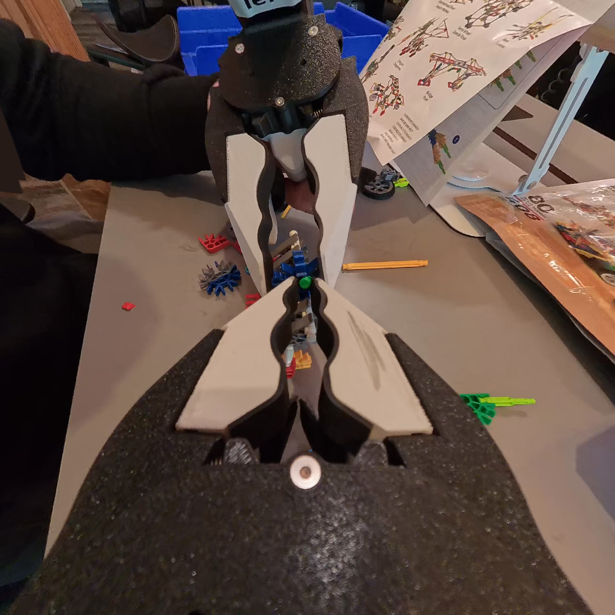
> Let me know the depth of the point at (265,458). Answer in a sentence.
In camera coordinates, the point at (265,458) has a depth of 16.8 centimeters.
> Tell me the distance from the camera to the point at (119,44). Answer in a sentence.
Relative to the camera, the point at (119,44) sits at a depth of 36.4 centimeters.
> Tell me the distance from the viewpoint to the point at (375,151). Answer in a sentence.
Relative to the camera, the point at (375,151) sits at a depth of 22.3 centimeters.
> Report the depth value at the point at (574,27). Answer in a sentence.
The z-distance from the camera to the point at (574,27) is 16.2 centimeters.
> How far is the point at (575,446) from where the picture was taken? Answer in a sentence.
The distance from the camera to the point at (575,446) comes out to 17.7 centimeters.
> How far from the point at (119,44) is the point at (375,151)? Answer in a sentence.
The distance of the point at (375,151) from the point at (119,44) is about 42.6 centimeters.
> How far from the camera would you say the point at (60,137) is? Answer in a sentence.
From the viewpoint of this photo, the point at (60,137) is 27.7 centimeters away.
